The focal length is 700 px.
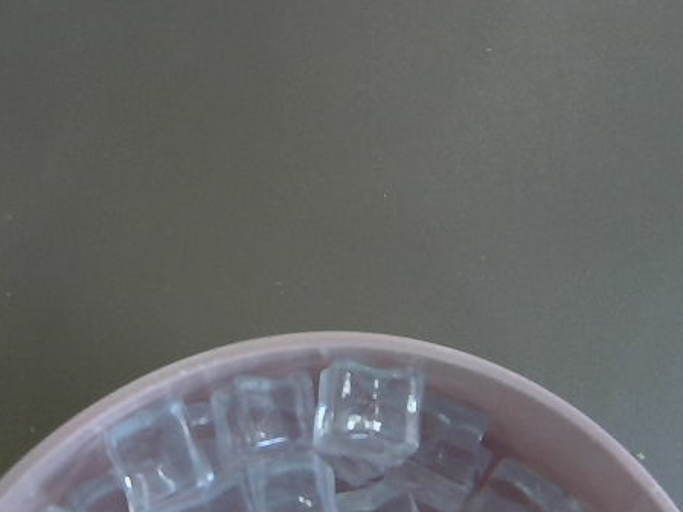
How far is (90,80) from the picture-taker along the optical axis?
25.7cm

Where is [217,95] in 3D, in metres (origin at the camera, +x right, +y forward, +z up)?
(-0.047, 0.265, 0.061)

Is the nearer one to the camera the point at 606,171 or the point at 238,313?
the point at 238,313

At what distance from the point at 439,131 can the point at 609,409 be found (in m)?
0.12

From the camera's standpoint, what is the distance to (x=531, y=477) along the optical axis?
19.5 cm

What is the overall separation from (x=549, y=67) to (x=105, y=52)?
0.18 metres

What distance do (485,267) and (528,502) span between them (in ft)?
0.34

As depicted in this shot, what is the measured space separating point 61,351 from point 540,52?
21.9 cm

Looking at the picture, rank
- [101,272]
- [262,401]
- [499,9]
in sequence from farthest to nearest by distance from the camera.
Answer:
[499,9] > [101,272] > [262,401]

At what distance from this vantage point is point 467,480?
195 mm

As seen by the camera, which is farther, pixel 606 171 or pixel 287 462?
pixel 606 171

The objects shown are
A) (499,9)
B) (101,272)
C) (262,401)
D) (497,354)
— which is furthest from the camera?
(499,9)

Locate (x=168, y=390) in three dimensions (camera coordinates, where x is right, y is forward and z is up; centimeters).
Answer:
(-4.4, 17.7, -3.4)

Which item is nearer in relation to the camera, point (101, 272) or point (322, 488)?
point (322, 488)

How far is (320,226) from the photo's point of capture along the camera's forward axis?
0.27 m

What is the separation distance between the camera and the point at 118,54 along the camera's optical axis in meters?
0.26

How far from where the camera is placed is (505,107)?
0.29 meters

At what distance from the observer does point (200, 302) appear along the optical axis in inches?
9.97

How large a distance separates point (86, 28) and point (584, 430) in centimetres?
21.8

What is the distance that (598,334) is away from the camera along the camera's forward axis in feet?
0.92

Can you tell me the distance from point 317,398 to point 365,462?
0.85 inches

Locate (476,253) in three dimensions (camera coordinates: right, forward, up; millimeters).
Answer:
(52, 275, 1)

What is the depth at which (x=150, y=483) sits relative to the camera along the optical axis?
17.8cm
